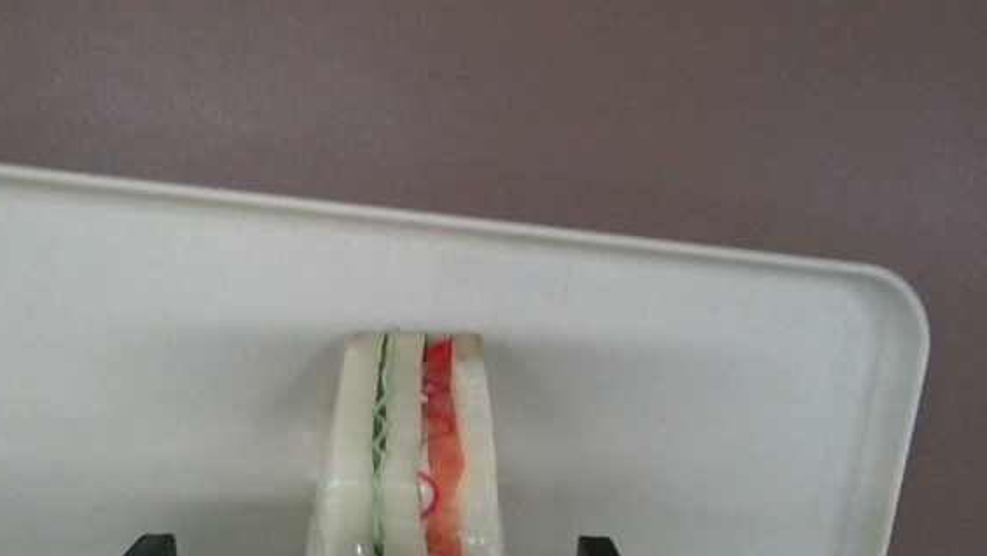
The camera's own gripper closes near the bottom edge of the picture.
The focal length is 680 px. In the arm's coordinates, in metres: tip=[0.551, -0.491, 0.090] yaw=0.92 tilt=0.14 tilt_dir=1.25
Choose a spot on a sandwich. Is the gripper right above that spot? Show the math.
Sandwich: at (404, 537)
Going straight down, the gripper lands at: (378, 516)
Gap right in the image ≈ 0.007 m
Gap up in the image ≈ -0.006 m
Image right, in the arm's axes = (cos(yaw), sin(yaw)) = (cos(0.92), sin(0.92)) = (0.606, 0.796)
Image up, in the arm's axes = (-sin(yaw), cos(yaw)) = (-0.796, 0.606)
Move = gap right × image right + gap up × image up = 0.007 × (0.606, 0.796) + (-0.006) × (-0.796, 0.606) = (0.009, 0.002) m
Target = tip + move = (0.551, -0.491) + (0.009, 0.002) = (0.560, -0.489) m
Distance to move = √(0.009² + 0.002²) = 0.009 m
Lined up (within 0.02 m)? 0.009 < 0.02, so yes
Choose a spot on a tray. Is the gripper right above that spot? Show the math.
Tray: at (79, 357)
Going straight down, the gripper lands at: (378, 516)
Gap right in the image ≈ -0.096 m
Gap up in the image ≈ 0.036 m
Image right, in the arm's axes = (cos(yaw), sin(yaw)) = (cos(0.92), sin(0.92)) = (0.606, 0.796)
Image up, in the arm's axes = (-sin(yaw), cos(yaw)) = (-0.796, 0.606)
Move = gap right × image right + gap up × image up = -0.096 × (0.606, 0.796) + 0.036 × (-0.796, 0.606) = (-0.087, -0.055) m
Target = tip + move = (0.551, -0.491) + (-0.087, -0.055) = (0.464, -0.546) m
Distance to move = √((-0.087)² + (-0.055)²) = 0.103 m
Lined up (within 0.02 m)? 0.103 ≥ 0.02, so no
